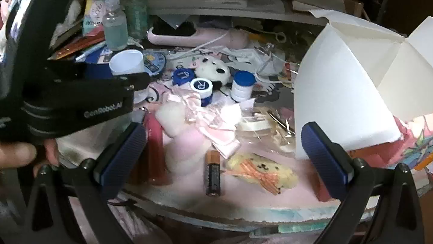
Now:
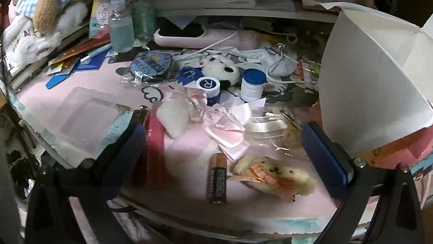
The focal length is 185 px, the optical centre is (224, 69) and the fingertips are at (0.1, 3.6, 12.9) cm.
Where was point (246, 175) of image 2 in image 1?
[237, 170]
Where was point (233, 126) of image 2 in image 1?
[225, 125]
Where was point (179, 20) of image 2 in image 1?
[171, 19]
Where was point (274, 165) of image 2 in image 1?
[261, 161]
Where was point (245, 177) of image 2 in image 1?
[236, 172]
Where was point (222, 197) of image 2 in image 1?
[217, 189]
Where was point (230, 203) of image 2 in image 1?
[224, 195]
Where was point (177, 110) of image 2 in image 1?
[174, 111]
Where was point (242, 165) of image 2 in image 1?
[234, 161]
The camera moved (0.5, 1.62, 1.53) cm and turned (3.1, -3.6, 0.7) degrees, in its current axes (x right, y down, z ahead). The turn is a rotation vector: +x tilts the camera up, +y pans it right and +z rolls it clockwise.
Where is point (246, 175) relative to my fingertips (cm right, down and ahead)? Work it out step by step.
In image 1: (237, 170)
Lens distortion: too large to triangulate
Estimated depth ≈ 12.9 cm
Right of the camera ≈ 1.7 cm
Down from the camera ≈ 8.5 cm
From the fingertips = (right, down, depth) - fingertips = (1.7, 8.5, 12.9) - (0.1, 3.6, 12.9) = (1.6, 4.9, 0.0) cm
Would the fingertips close on that exact spot? no
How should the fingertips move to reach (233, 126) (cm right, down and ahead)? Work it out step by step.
In image 1: (225, 125)
Lens distortion: too large to triangulate
Estimated depth ≈ 17.9 cm
Right of the camera ≈ 0.9 cm
Down from the camera ≈ 5.7 cm
From the fingertips = (right, down, depth) - fingertips = (0.9, 5.7, 17.9) - (0.1, 3.6, 12.9) = (0.8, 2.1, 5.0) cm
Would the fingertips close on that exact spot? no
